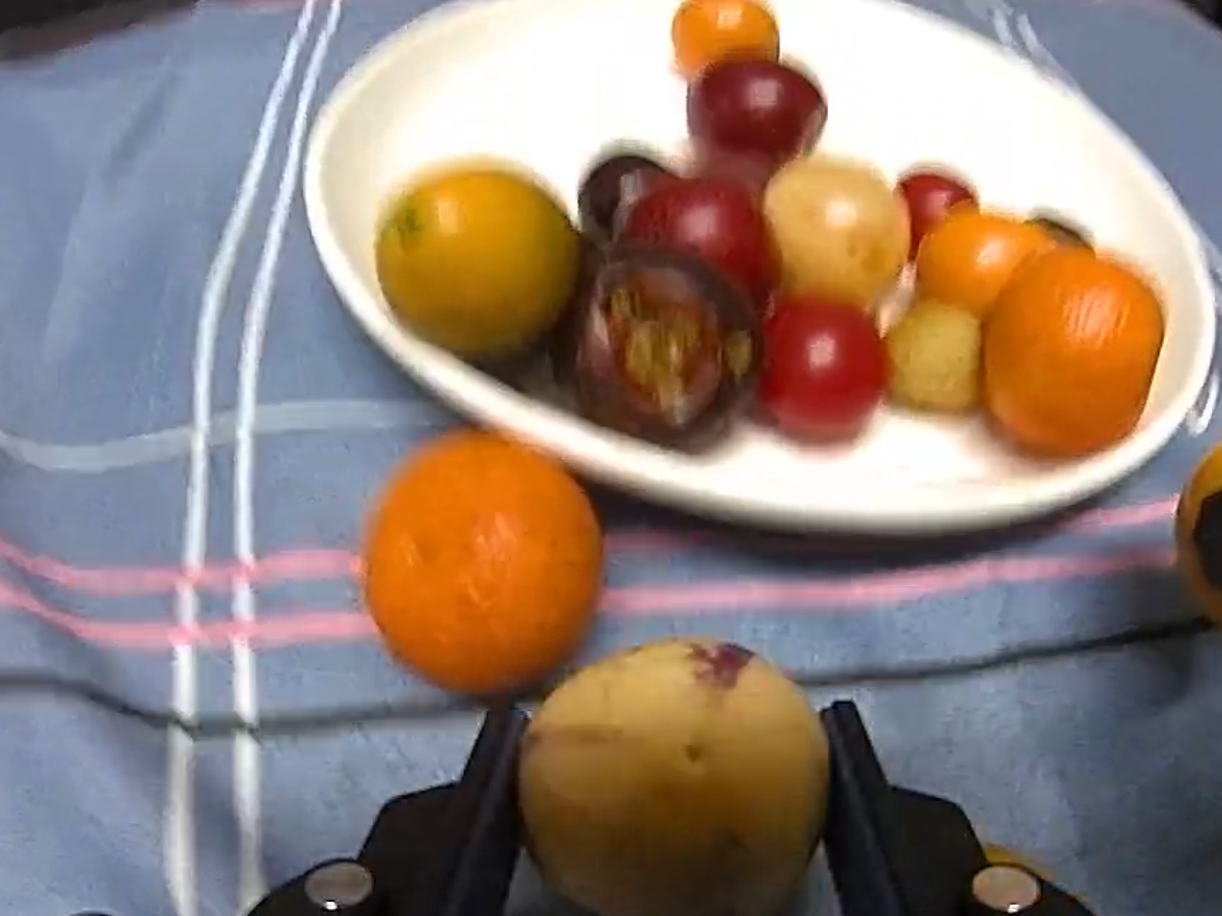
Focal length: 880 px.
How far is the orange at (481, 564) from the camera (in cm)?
15.1
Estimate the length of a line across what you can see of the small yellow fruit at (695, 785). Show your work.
True span ~ 3.9 cm
Endpoints: (519, 785), (827, 785)
Apparent span = 827 - 519 = 308 px
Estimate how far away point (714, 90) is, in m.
0.231
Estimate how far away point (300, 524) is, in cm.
17.5
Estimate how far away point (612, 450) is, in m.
0.152
